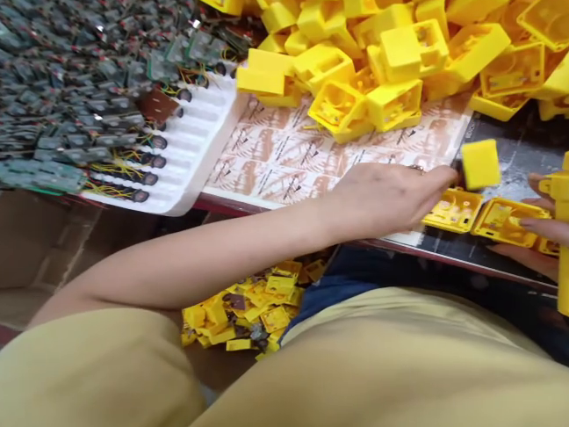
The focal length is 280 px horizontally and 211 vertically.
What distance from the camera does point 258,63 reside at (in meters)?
0.27

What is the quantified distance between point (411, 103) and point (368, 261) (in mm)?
279

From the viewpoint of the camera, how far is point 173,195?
1.028 feet

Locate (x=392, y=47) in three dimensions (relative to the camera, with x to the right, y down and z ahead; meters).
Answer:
(0.083, -0.168, 0.204)

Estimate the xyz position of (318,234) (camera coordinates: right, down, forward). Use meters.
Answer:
(0.027, 0.021, 0.208)

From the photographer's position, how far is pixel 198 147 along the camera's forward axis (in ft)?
1.05

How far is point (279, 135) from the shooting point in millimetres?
319

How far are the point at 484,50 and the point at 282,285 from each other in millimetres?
454

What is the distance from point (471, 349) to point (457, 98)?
293mm

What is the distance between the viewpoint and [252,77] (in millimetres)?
281

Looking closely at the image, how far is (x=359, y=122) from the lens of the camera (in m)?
0.26

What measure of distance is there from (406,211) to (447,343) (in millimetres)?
127

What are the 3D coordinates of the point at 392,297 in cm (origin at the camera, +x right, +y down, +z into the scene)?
(13.3, 13.7, 32.2)

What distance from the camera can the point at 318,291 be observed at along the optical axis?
416mm

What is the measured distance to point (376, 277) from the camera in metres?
0.38

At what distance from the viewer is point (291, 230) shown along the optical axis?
213mm
